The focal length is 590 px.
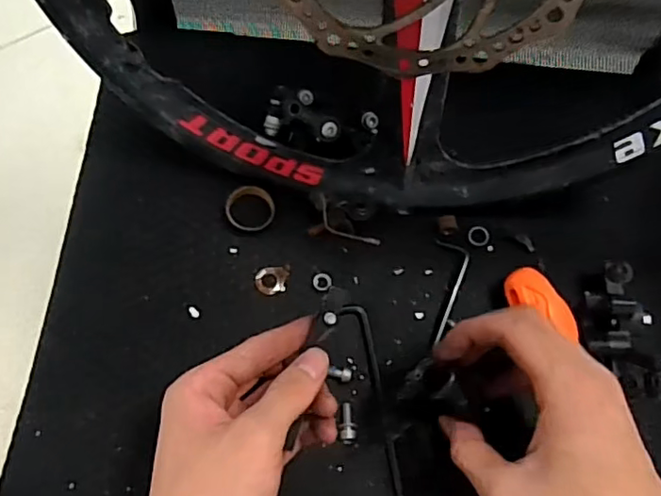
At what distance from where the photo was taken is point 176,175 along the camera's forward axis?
405 mm

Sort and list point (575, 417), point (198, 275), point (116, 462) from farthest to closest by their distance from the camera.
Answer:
point (198, 275), point (116, 462), point (575, 417)

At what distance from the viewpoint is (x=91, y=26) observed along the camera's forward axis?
0.329 metres

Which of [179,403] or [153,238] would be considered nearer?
[179,403]

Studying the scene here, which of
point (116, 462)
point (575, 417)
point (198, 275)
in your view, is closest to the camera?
point (575, 417)

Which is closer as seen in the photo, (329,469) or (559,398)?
(559,398)

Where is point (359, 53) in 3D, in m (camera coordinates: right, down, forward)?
(0.014, -0.096, 0.293)

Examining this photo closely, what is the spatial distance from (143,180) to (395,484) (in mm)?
254

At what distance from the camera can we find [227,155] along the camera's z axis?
0.393 m

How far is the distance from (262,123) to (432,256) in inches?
5.70

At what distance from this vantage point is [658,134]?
13.80 inches

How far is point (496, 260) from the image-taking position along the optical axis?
40.3cm

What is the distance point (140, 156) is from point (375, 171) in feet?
0.535

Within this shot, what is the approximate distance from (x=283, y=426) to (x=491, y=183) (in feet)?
0.741

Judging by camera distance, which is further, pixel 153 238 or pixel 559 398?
pixel 153 238

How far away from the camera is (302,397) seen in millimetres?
278

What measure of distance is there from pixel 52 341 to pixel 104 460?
8.3 centimetres

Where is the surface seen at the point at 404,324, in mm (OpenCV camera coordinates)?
(49, 50, 388)

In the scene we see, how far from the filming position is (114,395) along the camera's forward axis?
355 mm

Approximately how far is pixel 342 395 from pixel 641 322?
0.608 ft

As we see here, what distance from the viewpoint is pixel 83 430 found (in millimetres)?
347

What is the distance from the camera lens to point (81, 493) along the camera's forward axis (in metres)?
0.337

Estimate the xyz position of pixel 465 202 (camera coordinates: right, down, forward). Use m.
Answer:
(0.092, -0.031, 0.404)
